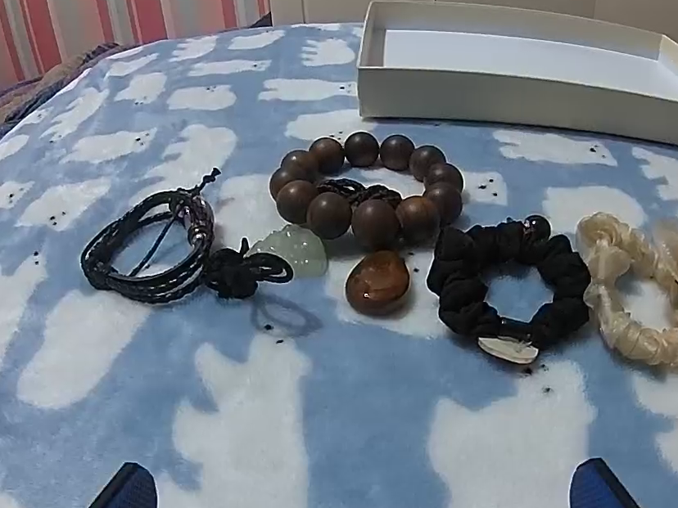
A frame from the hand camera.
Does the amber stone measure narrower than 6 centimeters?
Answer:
yes
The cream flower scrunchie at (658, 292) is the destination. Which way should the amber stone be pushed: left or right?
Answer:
right
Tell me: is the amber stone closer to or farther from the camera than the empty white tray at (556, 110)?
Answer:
closer
